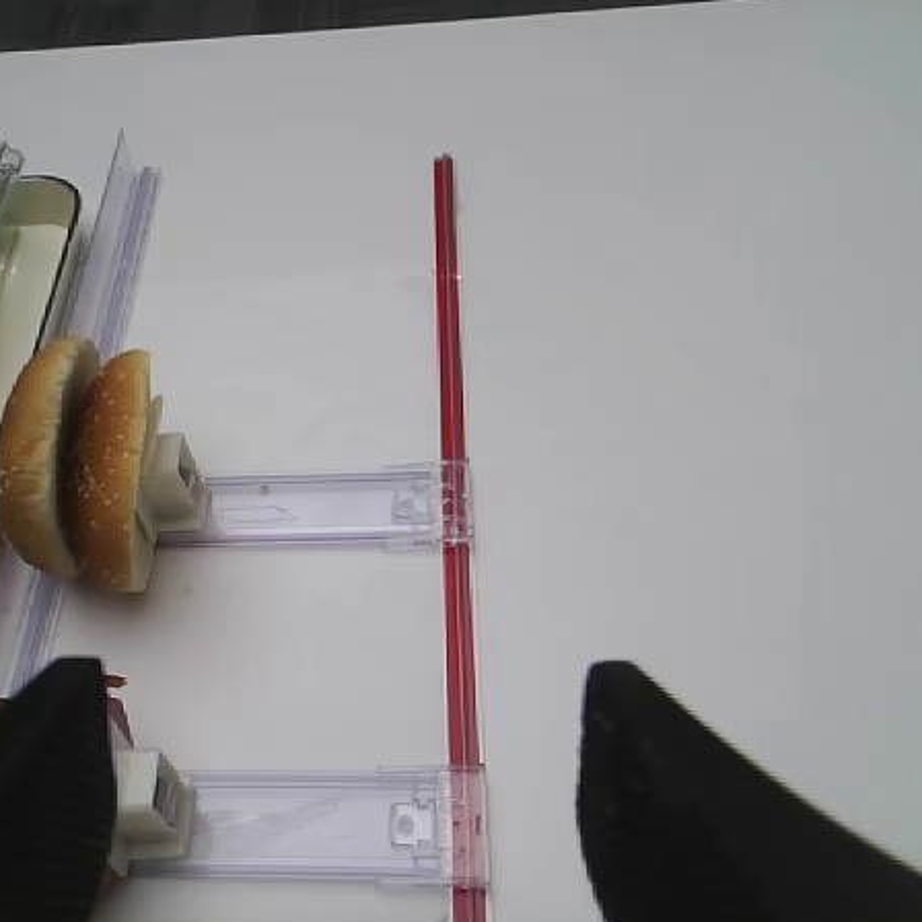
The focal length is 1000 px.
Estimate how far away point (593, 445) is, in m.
0.415
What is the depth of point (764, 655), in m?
0.356
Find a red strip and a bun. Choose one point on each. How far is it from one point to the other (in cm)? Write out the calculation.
Red strip: at (462, 700), depth ≈ 35.5 cm
Bun: at (42, 412), depth ≈ 34.1 cm
Gap in the image plane ≈ 17.6 cm
Depth gap = 35.5 - 34.1 = 1.4 cm
Distance = sqrt(gap in the image plane^2 + depth gap^2) = sqrt(17.6^2 + 1.4^2) = 17.7 cm
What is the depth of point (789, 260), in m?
0.472
